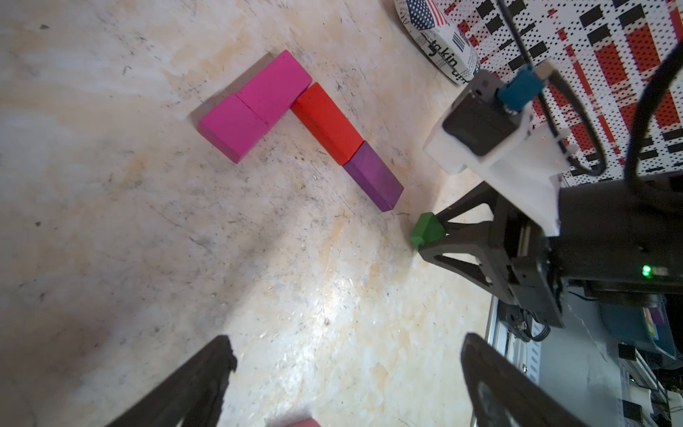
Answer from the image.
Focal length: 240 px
> How far ahead of the fingertips is the red block at pixel 327,124, measured along the gripper's pointing direction (centimetres)? Roughly is fine.
14 centimetres
> Is the red block at pixel 327,124 on the gripper's line, within 2.5 centimetres?
no
